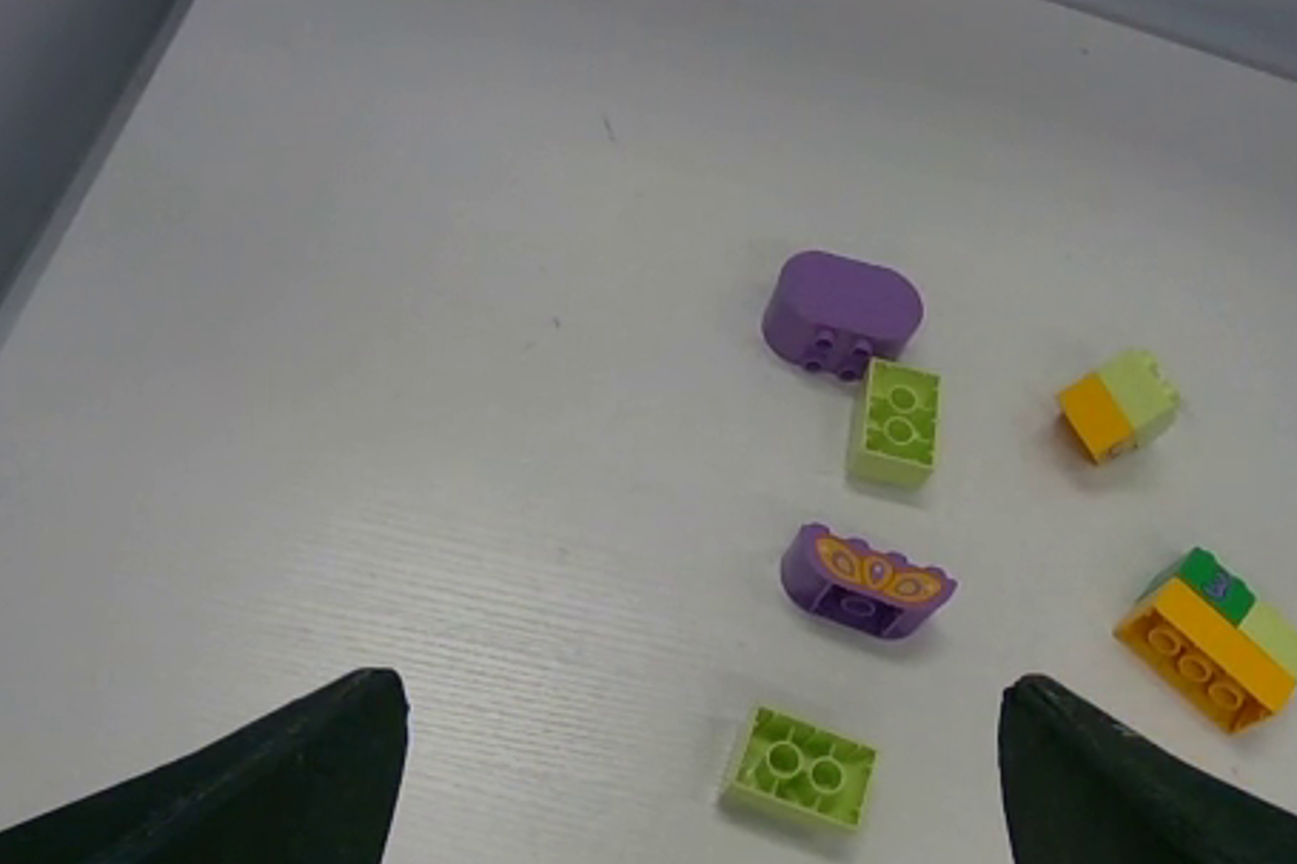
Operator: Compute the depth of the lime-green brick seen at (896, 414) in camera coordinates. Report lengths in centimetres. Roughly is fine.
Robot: 46 centimetres
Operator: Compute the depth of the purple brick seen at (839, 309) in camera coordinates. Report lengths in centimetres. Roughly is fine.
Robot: 46 centimetres
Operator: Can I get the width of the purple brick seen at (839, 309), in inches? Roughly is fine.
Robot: 2 inches
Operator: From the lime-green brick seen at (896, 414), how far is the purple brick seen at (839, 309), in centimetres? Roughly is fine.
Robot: 5 centimetres
